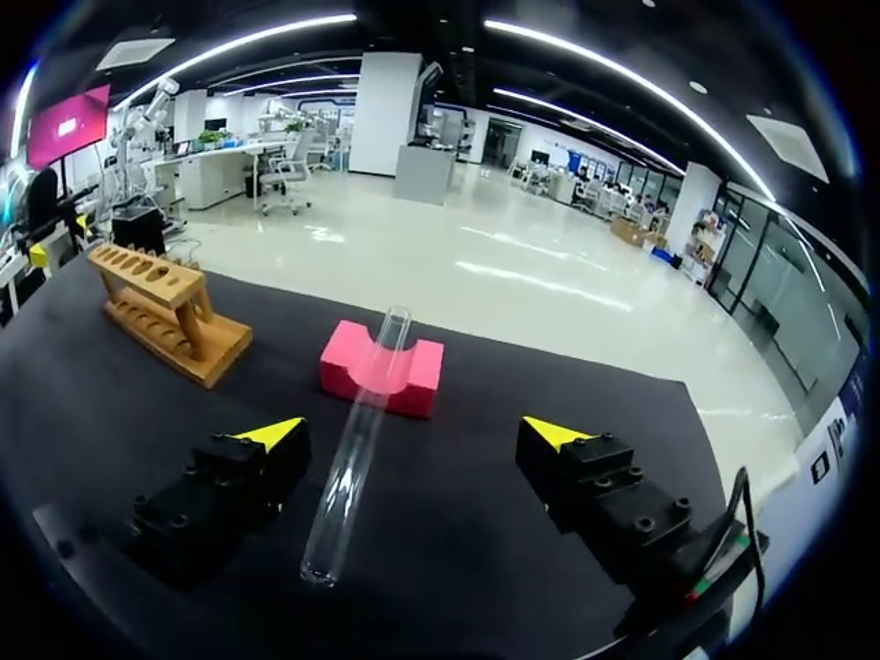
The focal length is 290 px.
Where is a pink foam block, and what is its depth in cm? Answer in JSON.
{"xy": [410, 384], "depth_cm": 18.1}
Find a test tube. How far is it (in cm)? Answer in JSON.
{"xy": [327, 542], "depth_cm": 11.9}
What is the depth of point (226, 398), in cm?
17.6
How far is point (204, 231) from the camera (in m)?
2.151
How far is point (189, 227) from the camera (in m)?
2.195
